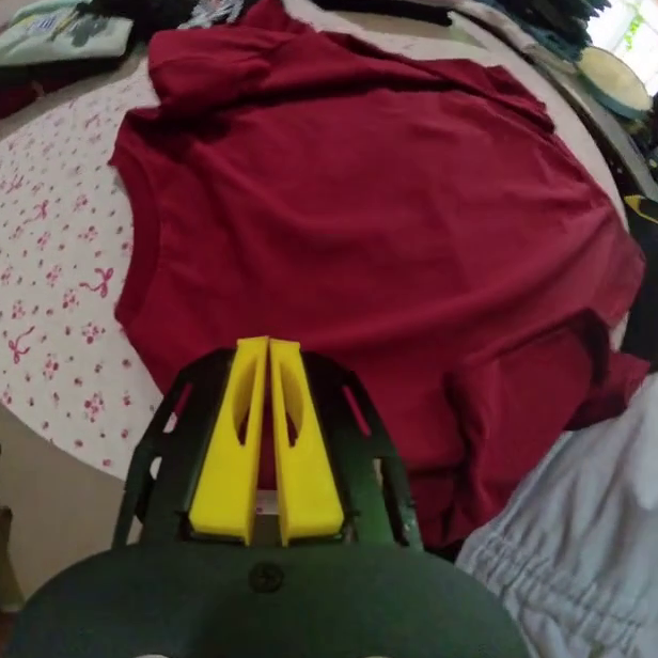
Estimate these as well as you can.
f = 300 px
Prompt: Tell me the distance from the viewpoint to pixel (99, 309). No need to be exact.
Response: Roughly 0.20 m.

Prompt: What's the camera depth reading for the table seen at (31, 251)? No need to be exact.
Response: Roughly 0.20 m.

Prompt: Is pixel (343, 136) nearer to the camera than pixel (265, 255), or the other way round?
Response: Pixel (265, 255).

